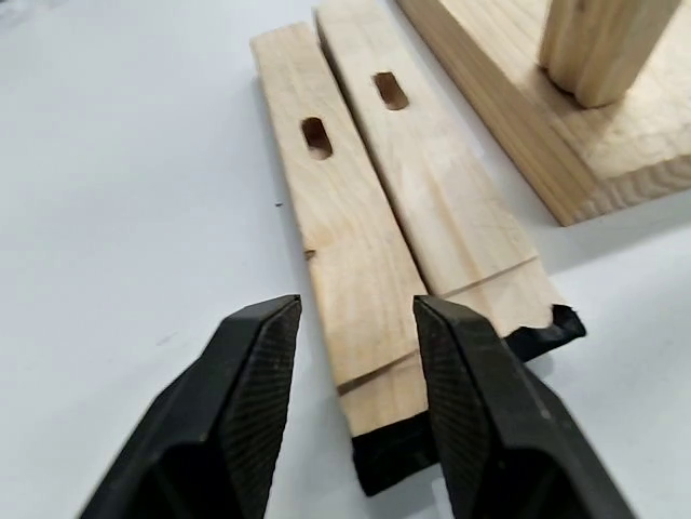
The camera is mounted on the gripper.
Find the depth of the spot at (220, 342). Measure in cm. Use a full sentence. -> The camera is separated from the spot at (220, 342) by 6.6 cm.
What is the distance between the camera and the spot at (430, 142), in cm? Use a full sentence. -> The camera sees the spot at (430, 142) at a depth of 14.8 cm.
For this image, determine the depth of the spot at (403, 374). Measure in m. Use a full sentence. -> From the viewpoint of this photo, the spot at (403, 374) is 0.104 m away.
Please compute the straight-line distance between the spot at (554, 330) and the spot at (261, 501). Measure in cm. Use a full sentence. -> The spot at (554, 330) and the spot at (261, 501) sit about 9.9 cm from each other.
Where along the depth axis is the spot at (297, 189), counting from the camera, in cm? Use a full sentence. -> Relative to the camera, the spot at (297, 189) sits at a depth of 14.3 cm.
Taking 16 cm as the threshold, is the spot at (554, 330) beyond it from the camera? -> No.
